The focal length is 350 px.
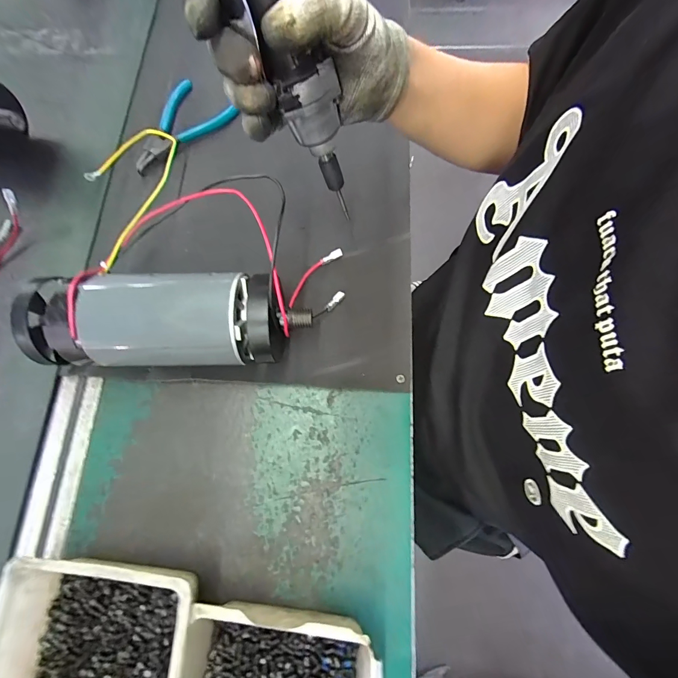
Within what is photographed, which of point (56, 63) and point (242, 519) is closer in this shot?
point (242, 519)

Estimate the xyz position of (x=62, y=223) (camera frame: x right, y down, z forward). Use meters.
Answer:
(-0.323, -0.134, 0.413)

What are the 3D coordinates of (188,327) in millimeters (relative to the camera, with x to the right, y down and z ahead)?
(-126, -9, 298)

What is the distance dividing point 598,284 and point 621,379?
0.161 ft

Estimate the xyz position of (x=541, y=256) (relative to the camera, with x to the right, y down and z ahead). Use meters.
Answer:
(0.137, -0.056, 0.240)

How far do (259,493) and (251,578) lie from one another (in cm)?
6.6

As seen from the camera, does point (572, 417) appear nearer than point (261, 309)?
Yes

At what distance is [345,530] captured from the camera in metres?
0.31

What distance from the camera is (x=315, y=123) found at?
243mm

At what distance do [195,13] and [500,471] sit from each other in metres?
0.38

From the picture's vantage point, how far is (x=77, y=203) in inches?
16.26

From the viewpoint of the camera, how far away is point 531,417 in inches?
9.68

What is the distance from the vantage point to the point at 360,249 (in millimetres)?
377

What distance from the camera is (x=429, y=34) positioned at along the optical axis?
134.6cm

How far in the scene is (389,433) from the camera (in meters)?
0.33

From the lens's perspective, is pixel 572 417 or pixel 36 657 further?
pixel 36 657

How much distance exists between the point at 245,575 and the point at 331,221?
34.2 cm

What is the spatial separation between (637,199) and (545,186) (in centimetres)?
6.2

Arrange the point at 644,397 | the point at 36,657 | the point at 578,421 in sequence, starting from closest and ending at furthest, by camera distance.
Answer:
1. the point at 644,397
2. the point at 578,421
3. the point at 36,657

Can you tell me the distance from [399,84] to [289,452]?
12.45 inches

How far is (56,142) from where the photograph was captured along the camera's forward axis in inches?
18.24

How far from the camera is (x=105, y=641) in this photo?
0.27m

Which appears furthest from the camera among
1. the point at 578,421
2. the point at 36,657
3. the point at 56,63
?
the point at 56,63
